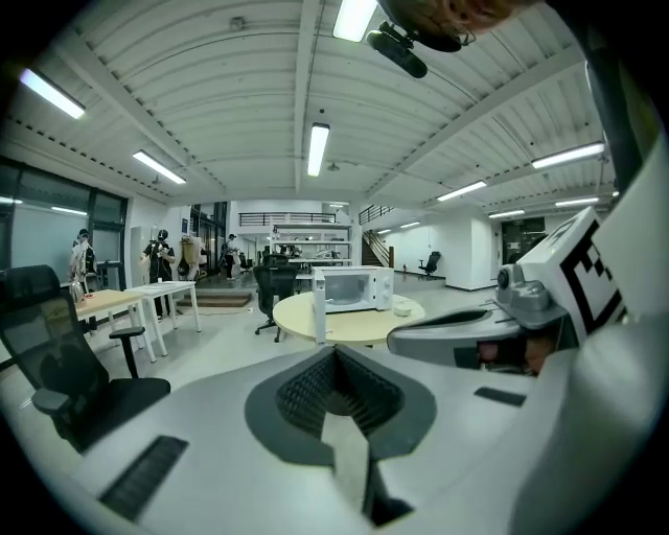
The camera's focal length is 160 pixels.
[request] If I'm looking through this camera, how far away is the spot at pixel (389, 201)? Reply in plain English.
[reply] I'd say 4.47 m.
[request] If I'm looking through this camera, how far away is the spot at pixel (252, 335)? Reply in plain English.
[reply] I'd say 2.03 m.
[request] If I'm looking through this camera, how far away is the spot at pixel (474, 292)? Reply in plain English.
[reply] I'd say 4.18 m.
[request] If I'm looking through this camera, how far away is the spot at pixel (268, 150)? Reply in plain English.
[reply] I'd say 2.23 m.
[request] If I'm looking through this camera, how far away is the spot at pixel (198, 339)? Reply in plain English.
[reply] I'd say 1.72 m.
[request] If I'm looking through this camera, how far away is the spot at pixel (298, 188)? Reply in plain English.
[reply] I'd say 3.48 m.
